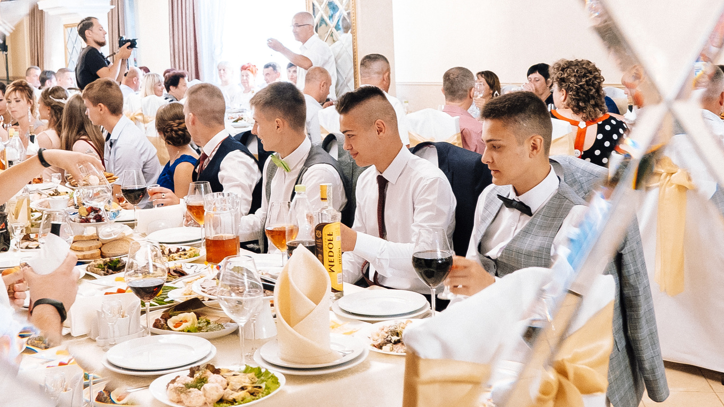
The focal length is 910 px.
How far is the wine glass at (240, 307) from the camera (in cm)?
187.7
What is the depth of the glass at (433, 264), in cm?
213.2
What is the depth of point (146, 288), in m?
2.027
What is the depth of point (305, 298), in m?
1.796
